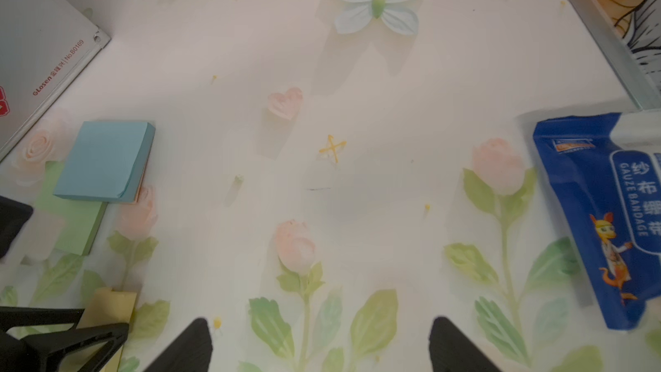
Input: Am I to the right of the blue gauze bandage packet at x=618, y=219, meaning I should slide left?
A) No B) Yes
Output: A) No
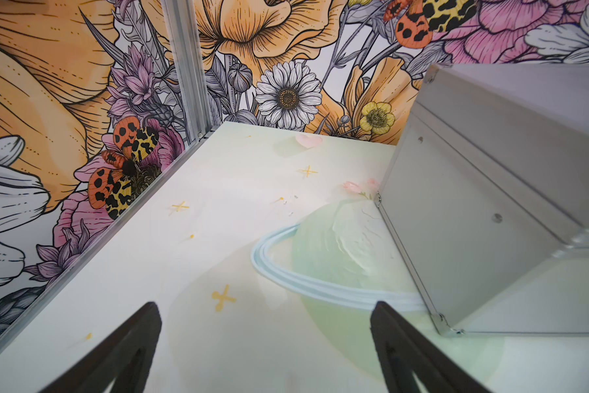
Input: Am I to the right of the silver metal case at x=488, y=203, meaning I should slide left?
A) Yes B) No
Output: B) No
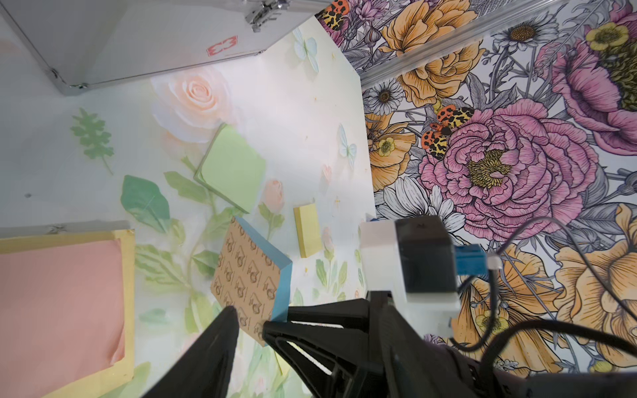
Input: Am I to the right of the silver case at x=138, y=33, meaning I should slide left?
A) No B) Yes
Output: B) Yes
